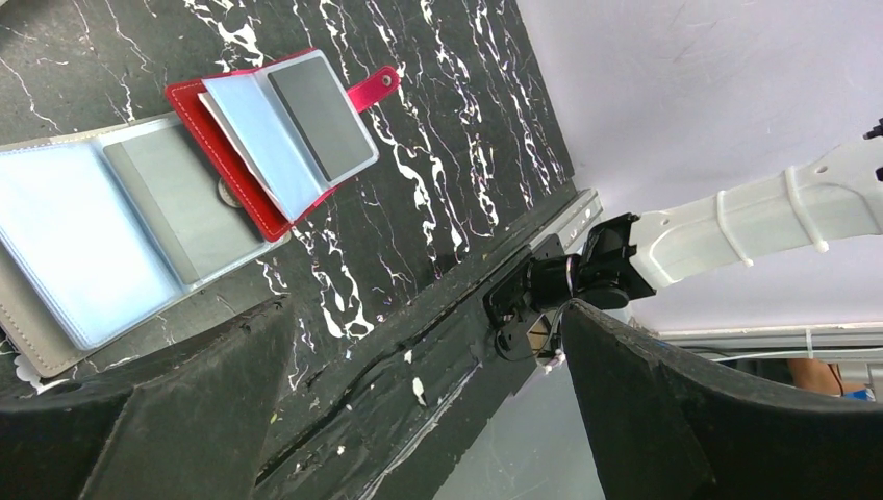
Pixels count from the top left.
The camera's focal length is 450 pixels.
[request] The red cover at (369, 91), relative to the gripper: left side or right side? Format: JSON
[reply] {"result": "left"}
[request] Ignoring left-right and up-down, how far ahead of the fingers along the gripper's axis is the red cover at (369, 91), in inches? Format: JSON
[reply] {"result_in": 10.8}
